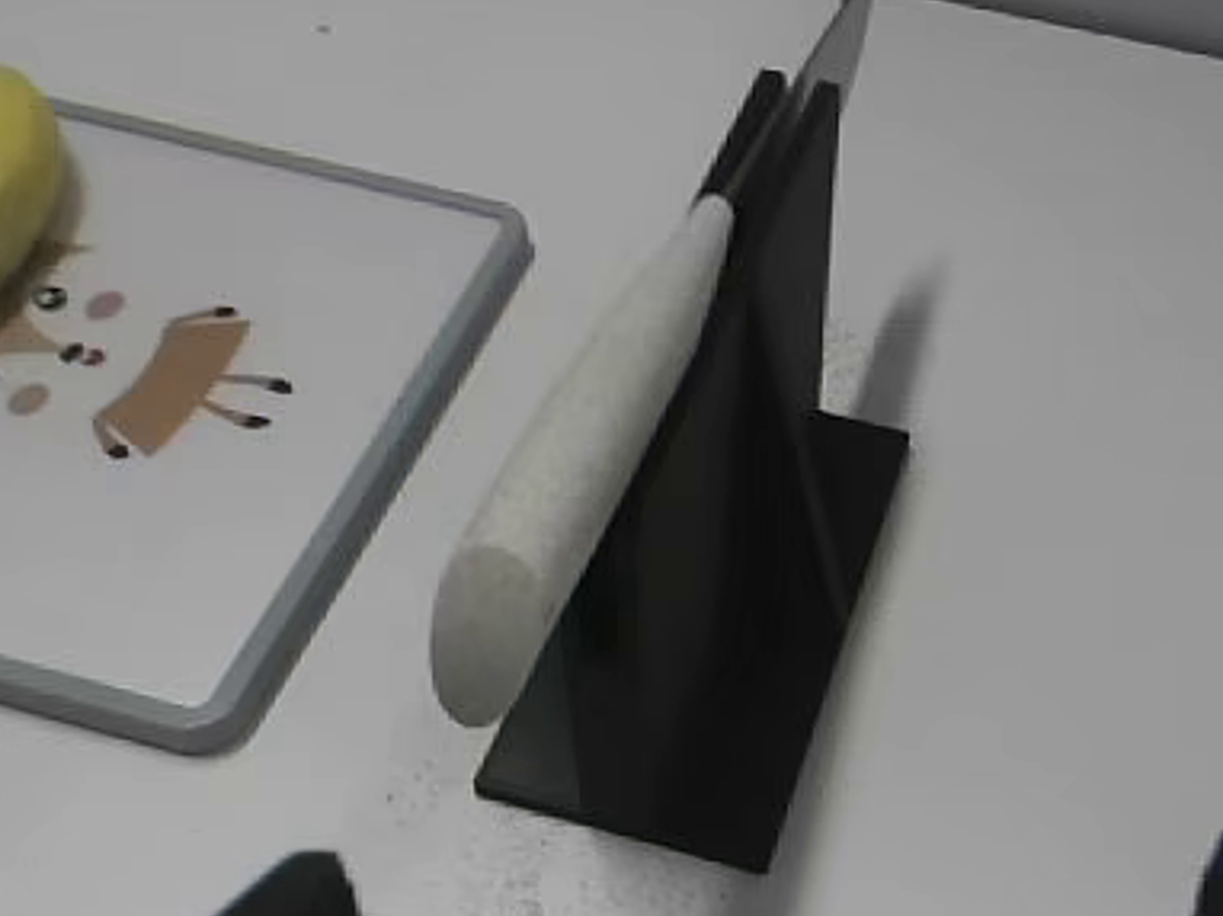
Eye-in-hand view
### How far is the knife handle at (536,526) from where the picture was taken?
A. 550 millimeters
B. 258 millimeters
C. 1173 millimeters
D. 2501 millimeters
B

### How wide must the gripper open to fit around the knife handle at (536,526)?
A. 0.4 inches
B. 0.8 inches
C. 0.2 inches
B

